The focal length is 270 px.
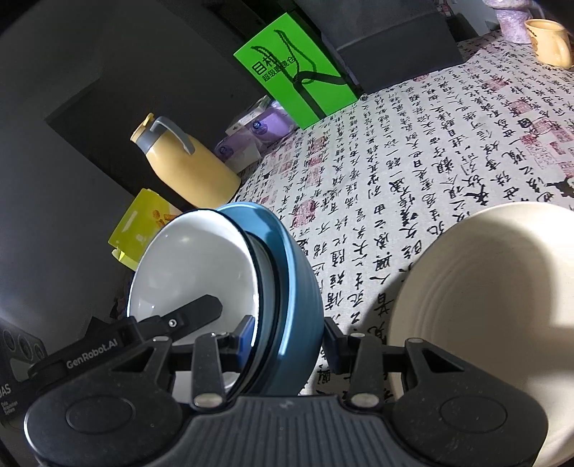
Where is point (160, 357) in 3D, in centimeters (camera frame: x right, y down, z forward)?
(-4.1, 3.1, 7.4)

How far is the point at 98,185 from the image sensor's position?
2.24 m

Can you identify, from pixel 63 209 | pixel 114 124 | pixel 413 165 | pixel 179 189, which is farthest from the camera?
pixel 114 124

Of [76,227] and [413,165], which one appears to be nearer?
[413,165]

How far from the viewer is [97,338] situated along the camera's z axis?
0.11 m

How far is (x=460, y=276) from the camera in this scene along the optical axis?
0.19m

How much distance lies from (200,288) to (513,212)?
0.26 meters

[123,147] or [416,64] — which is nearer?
[416,64]

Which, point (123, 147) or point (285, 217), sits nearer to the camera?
point (285, 217)

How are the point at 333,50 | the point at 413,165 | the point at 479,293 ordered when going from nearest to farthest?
the point at 479,293
the point at 413,165
the point at 333,50

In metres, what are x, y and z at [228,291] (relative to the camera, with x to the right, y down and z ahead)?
(-0.039, 0.021, 0.172)

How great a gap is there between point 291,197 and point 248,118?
1.124ft

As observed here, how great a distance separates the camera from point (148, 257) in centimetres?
15.7

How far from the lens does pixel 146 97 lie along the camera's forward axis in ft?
7.80

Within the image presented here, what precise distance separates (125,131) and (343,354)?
3.51 metres

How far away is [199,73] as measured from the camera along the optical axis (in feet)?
7.39

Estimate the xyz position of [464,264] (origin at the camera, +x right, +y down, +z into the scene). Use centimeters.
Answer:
(14.8, 0.4, 19.0)

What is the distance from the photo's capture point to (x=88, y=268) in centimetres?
200.1

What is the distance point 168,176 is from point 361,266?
54.6 cm

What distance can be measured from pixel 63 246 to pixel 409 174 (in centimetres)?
271.3

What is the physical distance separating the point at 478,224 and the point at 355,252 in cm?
15.0

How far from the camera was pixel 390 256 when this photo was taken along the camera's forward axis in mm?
267

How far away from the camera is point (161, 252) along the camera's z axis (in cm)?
15.9
